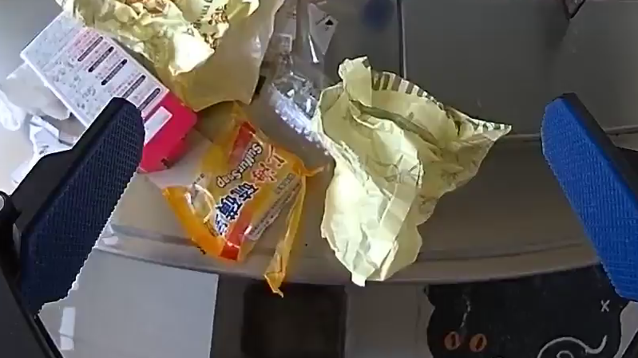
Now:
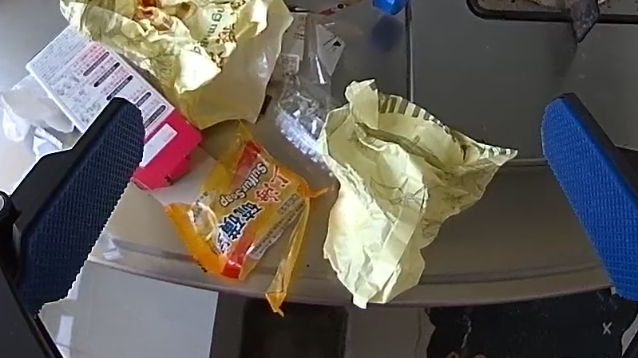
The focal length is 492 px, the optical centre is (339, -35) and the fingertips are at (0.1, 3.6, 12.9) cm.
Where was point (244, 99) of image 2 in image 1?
[238, 80]
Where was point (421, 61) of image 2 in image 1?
[412, 37]
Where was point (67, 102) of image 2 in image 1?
[62, 88]
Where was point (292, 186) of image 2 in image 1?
[288, 166]
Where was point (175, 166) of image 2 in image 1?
[171, 148]
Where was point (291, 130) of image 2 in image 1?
[286, 109]
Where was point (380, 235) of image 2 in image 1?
[376, 212]
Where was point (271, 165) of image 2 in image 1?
[267, 145]
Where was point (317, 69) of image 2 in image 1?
[310, 48]
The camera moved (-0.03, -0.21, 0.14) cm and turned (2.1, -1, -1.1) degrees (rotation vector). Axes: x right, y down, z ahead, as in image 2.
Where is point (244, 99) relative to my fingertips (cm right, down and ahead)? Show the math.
Same point in image 1: (238, 80)
Lens distortion: small
Without the rotation = (238, 80) rotated by (-2.1, 1, 1.1) degrees = (244, 97)
Parallax in y = 97 - 99 = -2 px, too small to triangulate
Estimated depth ≈ 33.0 cm
Right of the camera ≈ -6.6 cm
Down from the camera ≈ 9.4 cm
Offset = (right, down, depth) - fingertips = (-6.6, 9.4, 33.0) - (0.1, 3.6, 12.9) = (-6.7, 5.8, 20.1) cm
Between the fingers? no
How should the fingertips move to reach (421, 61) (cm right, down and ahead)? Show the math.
Same point in image 1: (412, 37)
Lens distortion: small
Without the rotation = (412, 37) rotated by (-2.1, 1, 1.1) degrees = (420, 57)
Parallax in y = 57 - 61 = -4 px, too small to triangulate
Estimated depth ≈ 36.9 cm
Right of the camera ≈ 6.3 cm
Down from the camera ≈ 7.4 cm
Offset = (right, down, depth) - fingertips = (6.3, 7.4, 36.9) - (0.1, 3.6, 12.9) = (6.2, 3.8, 24.0) cm
Between the fingers? no
